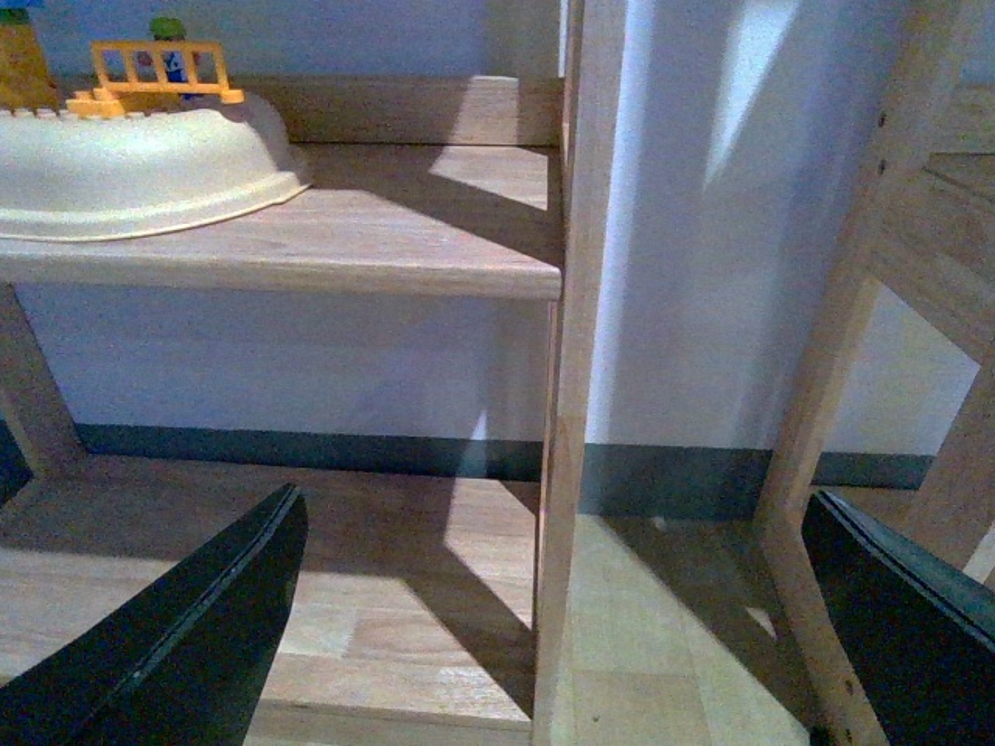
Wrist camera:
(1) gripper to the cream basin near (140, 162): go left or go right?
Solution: left
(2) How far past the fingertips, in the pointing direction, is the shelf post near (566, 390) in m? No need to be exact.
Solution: 0.21
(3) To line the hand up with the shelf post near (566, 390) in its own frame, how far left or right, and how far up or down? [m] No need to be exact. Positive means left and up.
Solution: -0.03, -0.10
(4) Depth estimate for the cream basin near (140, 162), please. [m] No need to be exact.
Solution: 0.33
